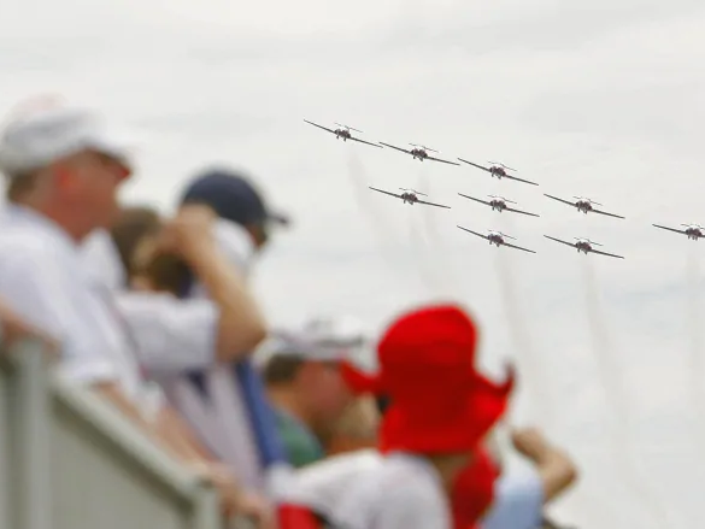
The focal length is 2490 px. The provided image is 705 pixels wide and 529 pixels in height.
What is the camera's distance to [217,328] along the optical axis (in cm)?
1421

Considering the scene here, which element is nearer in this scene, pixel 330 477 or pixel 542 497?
pixel 330 477

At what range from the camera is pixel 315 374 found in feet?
53.4

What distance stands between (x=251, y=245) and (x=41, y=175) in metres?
2.06

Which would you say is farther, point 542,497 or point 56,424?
point 542,497

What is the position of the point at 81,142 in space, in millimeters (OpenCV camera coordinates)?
(-1487, -668, 13612)

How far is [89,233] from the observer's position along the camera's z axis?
13589 millimetres

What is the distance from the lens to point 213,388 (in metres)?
14.5

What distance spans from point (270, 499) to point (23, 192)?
221cm

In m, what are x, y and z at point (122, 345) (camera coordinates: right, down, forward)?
(-1.27, 0.44, 13.65)

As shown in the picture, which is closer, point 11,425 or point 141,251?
point 11,425

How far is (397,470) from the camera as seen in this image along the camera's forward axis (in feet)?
44.2

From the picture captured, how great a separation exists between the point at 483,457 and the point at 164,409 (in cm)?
187

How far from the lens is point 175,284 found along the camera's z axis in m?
14.8

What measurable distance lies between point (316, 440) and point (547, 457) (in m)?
1.50

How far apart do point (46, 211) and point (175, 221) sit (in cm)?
123

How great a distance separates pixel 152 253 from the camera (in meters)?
14.8

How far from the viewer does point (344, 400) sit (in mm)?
16314

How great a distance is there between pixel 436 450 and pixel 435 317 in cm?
86

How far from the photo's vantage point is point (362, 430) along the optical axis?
16909mm

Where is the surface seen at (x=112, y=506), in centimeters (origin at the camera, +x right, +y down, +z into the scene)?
(-122, 123, 1260)
